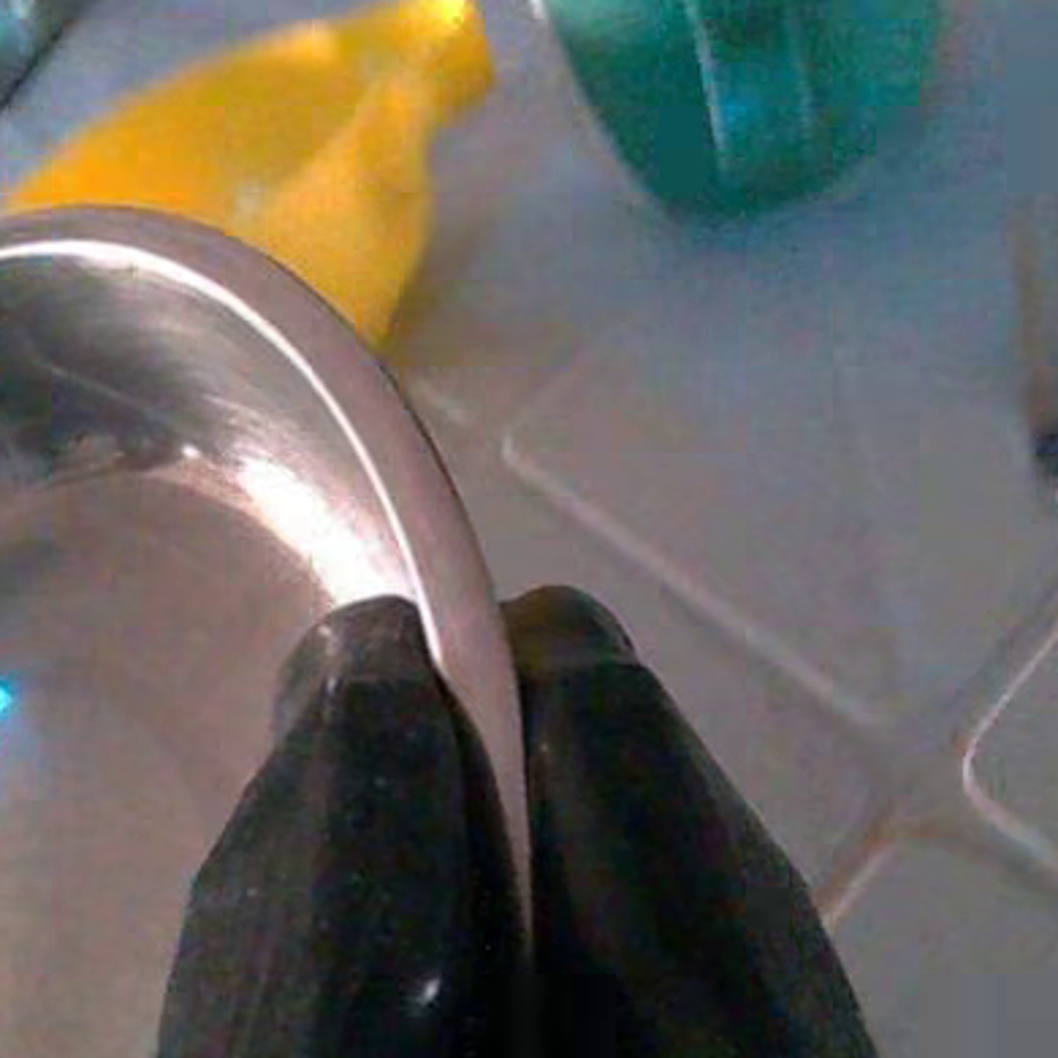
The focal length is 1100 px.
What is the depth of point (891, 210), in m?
0.206
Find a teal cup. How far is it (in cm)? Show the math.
Position in the image: (741, 58)
Opposite edges: (576, 74), (929, 74)
Size in the image = 929 − 576 = 353 px
True size ≈ 6.0 cm
Depth = focal length × true size / size in the image = 1100 × 6.0 / 353 = 18.7 cm
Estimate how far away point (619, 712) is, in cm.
6.9
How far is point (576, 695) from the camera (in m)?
0.070
